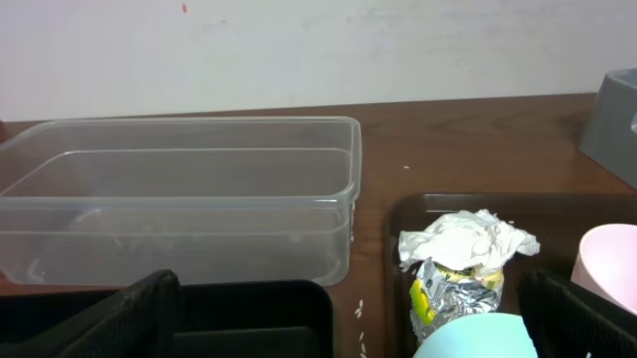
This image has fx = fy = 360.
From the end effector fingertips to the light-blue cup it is 0.153 meters.
